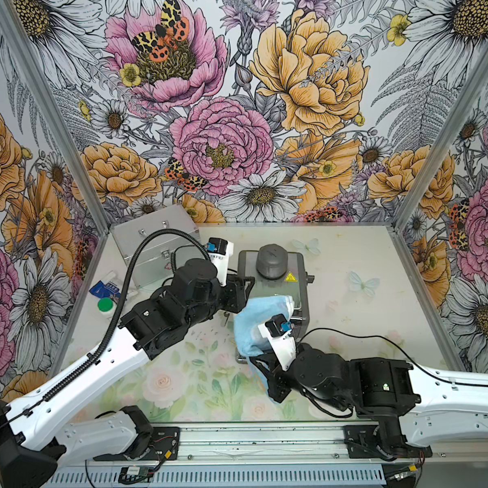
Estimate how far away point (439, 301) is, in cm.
103.4
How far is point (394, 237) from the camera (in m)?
1.233
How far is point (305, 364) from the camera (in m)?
0.462
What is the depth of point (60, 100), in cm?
89.9
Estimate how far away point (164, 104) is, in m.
0.911
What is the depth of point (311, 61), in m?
0.828
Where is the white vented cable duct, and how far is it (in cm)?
(94, 477), 71.5 cm
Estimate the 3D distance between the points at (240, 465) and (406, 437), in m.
0.376
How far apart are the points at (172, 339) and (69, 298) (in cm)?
70.7
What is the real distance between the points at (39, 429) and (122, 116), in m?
0.844
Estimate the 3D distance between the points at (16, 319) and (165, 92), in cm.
72.8
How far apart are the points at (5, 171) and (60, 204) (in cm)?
23.9
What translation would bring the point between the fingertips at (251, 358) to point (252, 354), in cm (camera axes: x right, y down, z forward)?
0.0, -1.9, -3.3
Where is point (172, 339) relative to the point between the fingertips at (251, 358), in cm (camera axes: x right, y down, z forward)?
-13.2, -7.8, -14.2
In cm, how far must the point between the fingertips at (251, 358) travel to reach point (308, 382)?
21.0
